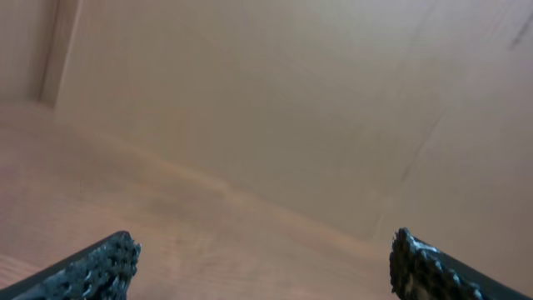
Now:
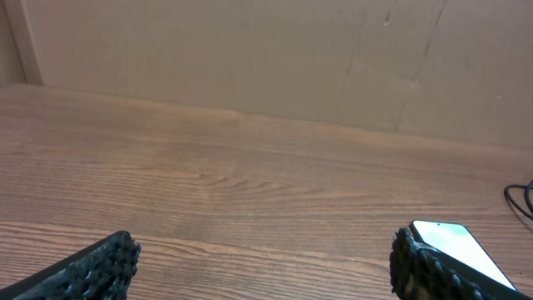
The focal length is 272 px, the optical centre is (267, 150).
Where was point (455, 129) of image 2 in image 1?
hidden
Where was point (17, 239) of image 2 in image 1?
out of view
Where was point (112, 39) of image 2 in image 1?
[135, 90]
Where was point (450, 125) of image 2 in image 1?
hidden
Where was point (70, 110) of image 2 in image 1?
[71, 141]
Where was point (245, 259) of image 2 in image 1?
out of view
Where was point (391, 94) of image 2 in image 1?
[369, 203]
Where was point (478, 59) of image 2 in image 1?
[447, 192]
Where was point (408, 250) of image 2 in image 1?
on the gripper
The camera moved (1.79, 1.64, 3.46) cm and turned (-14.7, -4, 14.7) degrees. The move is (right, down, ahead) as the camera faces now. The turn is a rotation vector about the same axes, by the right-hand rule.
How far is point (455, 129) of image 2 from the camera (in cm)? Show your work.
In image 1: hidden, so can't triangulate
Depth ≈ 63.3 cm
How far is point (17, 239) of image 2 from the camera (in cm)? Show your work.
In image 1: out of view, so can't triangulate
Depth ≈ 27.2 cm
